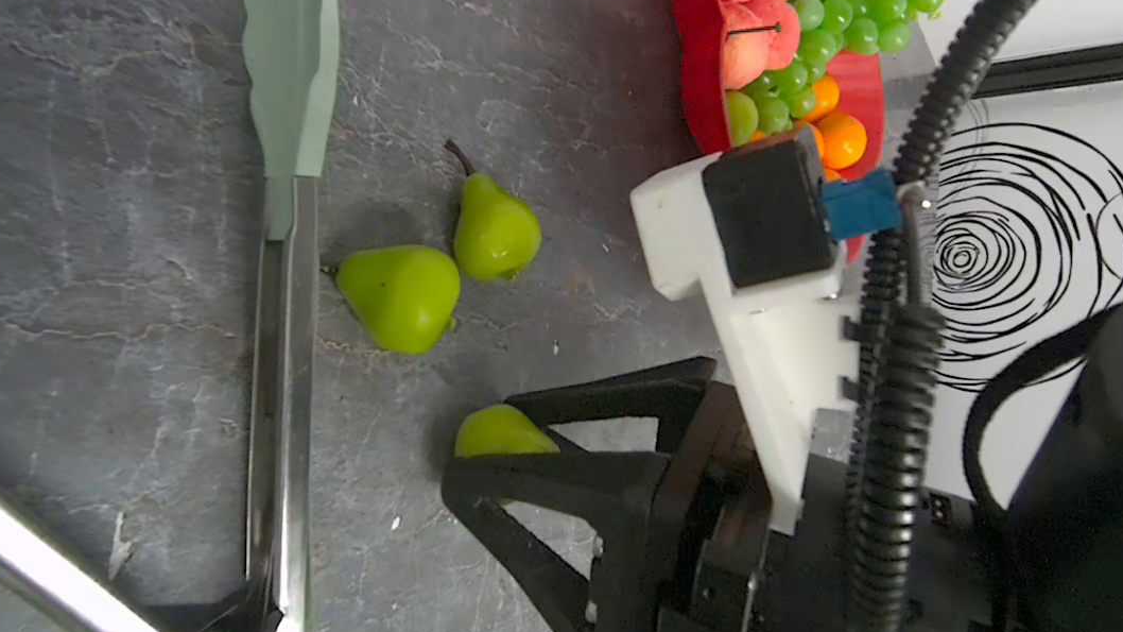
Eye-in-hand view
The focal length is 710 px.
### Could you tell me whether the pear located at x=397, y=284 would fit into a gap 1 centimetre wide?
No.

